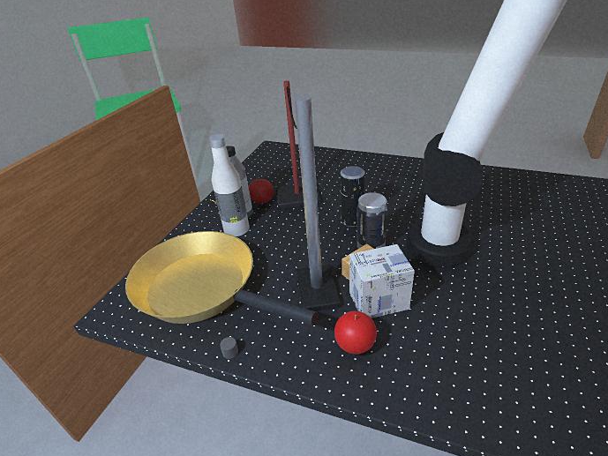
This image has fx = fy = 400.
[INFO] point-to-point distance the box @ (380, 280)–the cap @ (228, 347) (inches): 10.6
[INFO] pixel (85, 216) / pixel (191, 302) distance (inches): 22.5
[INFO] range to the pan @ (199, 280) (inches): 32.1
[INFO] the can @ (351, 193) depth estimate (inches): 34.1
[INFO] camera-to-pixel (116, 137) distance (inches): 47.2
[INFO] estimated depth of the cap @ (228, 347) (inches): 25.7
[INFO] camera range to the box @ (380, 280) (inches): 25.8
